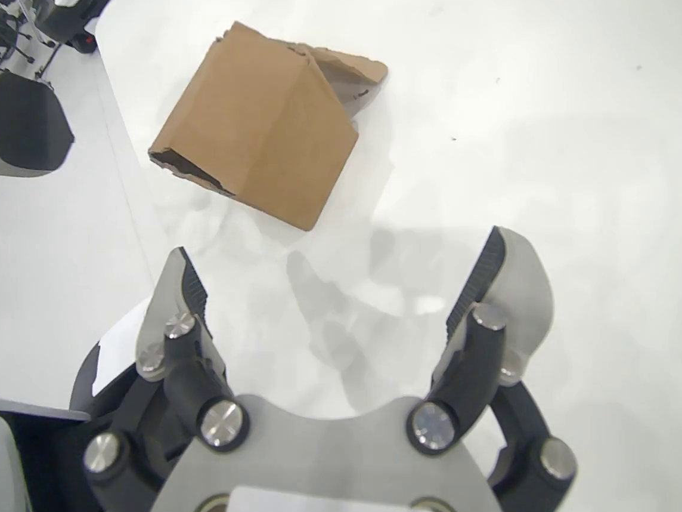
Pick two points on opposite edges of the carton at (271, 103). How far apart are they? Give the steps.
Real size ≈ 8.8 cm
Endpoints: (229, 197), (299, 43)
Size in the image = √((299 - 229)² + (197 - 43)²) = 169 px
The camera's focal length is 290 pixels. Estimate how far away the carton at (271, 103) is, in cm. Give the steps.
Depth = focal length × real size / size in the image = 290 × 8.8 / 169 = 15.1 cm
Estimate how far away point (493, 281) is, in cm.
8.4
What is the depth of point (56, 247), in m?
1.569
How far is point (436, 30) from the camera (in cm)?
20.6
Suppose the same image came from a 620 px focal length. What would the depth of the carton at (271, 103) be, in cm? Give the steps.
Depth = focal length × real size / size in the image = 620 × 8.8 / 169 = 32.3 cm
